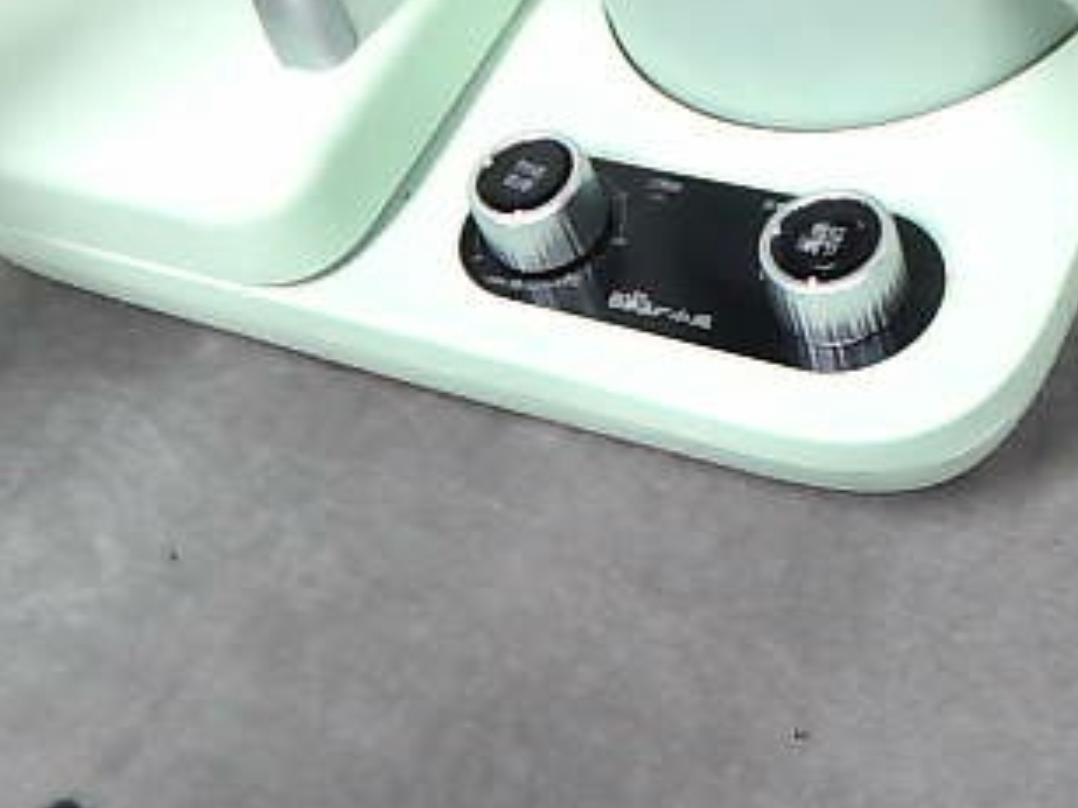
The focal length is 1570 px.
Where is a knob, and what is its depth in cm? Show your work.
Pixel: (540, 204)
Opposite edges: (504, 145), (572, 264)
Size in the image = sqrt((572 - 504)**2 + (264 - 145)**2) = 137 px
Actual size ~ 3.7 cm
Depth = focal length * actual size / size in the image = 1570 * 3.7 / 137 = 42.4 cm
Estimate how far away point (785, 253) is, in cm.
37.7
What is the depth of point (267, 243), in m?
0.429
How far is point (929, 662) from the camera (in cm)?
38.9
